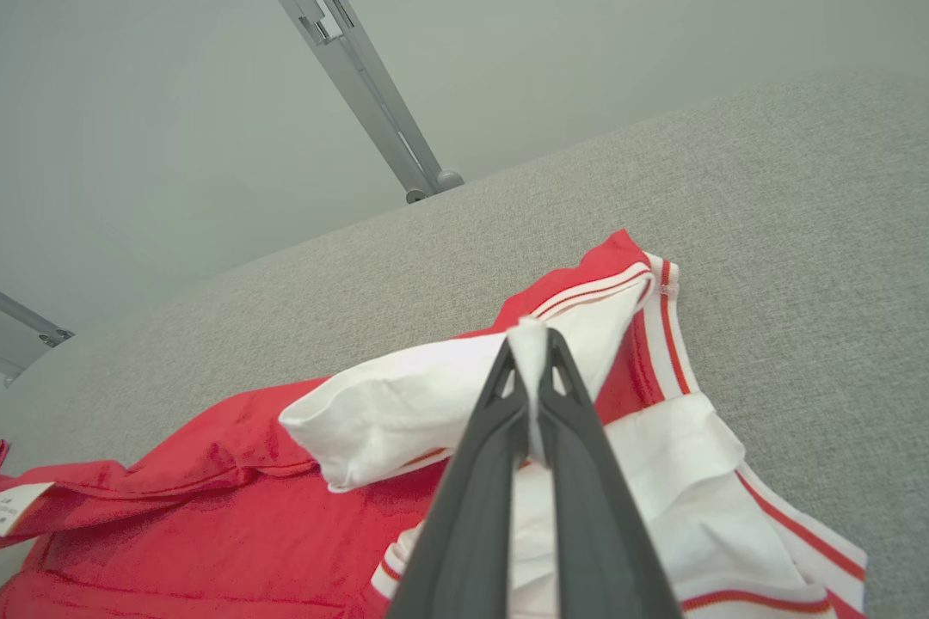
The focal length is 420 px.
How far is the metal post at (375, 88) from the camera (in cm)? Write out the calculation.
Actual size ≈ 7.4 cm
Edges: (348, 106), (391, 79)
Size in the image = √((391 - 348)² + (106 - 79)²) = 51 px
Distance from the camera = focal length × actual size / size in the image = 420 × 7.4 / 51 = 60.9 cm
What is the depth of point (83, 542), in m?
0.239
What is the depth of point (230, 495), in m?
0.220
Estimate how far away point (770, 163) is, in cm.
25.7
